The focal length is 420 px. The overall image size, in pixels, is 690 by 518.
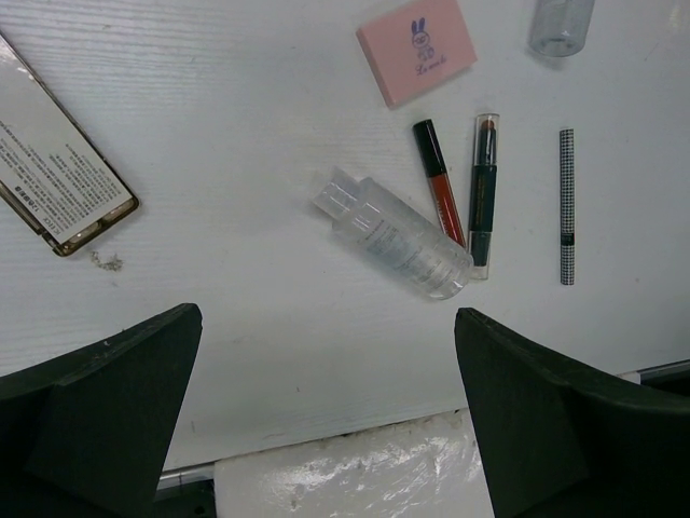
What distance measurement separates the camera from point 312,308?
28.8 cm

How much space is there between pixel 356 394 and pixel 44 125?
0.25 m

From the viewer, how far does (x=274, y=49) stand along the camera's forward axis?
0.835ft

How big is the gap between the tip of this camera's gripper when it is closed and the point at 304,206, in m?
0.14

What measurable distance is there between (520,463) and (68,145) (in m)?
0.24

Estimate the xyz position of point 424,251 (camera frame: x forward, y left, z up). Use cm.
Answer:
(26.7, -5.3, 0.8)

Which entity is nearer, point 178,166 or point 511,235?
point 178,166

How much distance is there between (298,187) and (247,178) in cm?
3.3

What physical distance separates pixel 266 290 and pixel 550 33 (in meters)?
0.27

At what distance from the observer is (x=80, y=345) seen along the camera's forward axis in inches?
9.58

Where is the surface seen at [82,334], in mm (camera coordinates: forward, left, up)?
(243, 150, -40)

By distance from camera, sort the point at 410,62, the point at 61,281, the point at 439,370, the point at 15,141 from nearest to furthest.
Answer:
the point at 15,141 < the point at 61,281 < the point at 410,62 < the point at 439,370

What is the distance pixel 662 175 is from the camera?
0.38m

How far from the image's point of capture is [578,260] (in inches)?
14.34

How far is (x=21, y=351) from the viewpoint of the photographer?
234 millimetres

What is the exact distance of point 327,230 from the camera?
11.16 inches

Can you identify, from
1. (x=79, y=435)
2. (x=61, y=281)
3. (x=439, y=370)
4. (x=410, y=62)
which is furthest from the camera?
(x=439, y=370)

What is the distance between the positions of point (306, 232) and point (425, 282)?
85 mm

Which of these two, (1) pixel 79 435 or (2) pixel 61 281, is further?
(2) pixel 61 281

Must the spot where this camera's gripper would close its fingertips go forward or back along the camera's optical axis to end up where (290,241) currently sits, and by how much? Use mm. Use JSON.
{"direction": "forward", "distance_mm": 127}

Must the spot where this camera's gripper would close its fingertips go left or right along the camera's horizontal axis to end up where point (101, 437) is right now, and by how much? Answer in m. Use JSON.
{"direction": "left", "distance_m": 0.047}

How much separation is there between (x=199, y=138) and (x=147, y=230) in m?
0.06

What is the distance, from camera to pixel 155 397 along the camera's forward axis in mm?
117

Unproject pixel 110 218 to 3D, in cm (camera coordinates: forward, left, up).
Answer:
(23.0, 12.7, 2.6)

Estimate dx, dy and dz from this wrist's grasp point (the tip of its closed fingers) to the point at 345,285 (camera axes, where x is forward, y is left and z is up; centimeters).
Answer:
(14.4, -0.9, 0.3)

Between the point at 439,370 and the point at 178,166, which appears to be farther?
the point at 439,370

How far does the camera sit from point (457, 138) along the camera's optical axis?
306 mm
